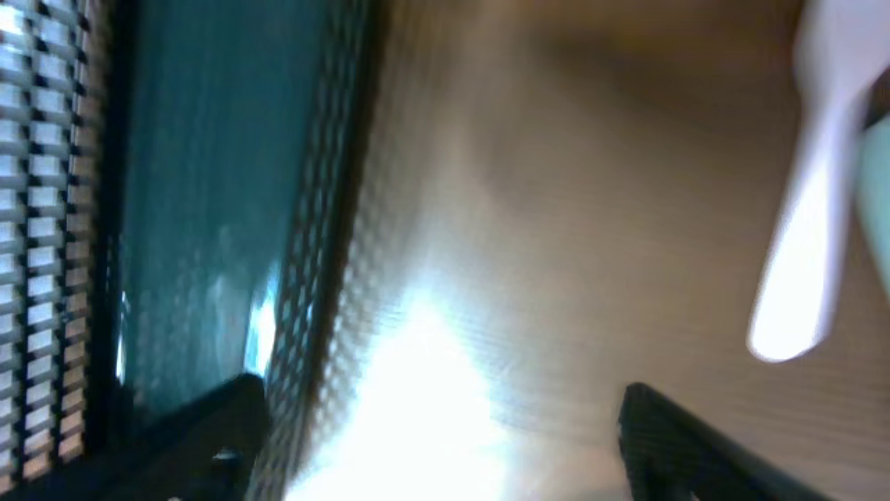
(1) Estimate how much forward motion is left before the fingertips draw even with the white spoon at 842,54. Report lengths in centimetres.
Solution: 11 cm.
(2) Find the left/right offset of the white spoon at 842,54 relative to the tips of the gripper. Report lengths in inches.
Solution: Right: 6 in.
